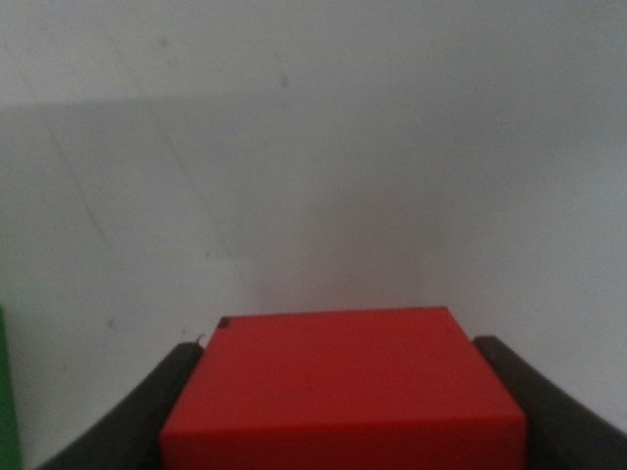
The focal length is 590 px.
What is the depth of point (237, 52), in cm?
14.1
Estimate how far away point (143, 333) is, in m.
0.149
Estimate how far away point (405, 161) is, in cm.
14.3
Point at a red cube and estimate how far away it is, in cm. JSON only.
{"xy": [336, 391], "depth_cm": 10.8}
